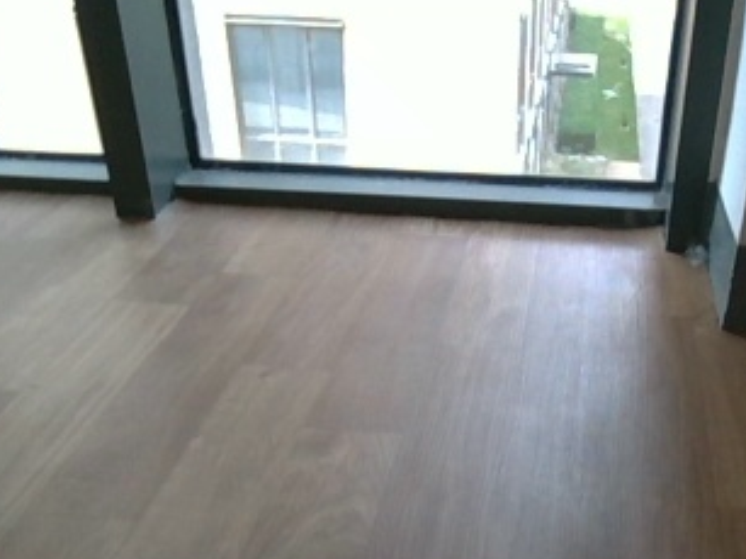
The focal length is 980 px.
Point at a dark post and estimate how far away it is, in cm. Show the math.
Pixel: (98, 8)
Edges: (76, 20), (164, 3)
Size in pixels = √((164 − 76)² + (20 − 3)²) = 90 px
True size ≈ 14.4 cm
Distance from the camera = focal length × true size / size in pixels = 980 × 14.4 / 90 = 156.8 cm
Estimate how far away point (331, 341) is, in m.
1.20
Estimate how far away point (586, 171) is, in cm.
174.7
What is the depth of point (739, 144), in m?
1.27
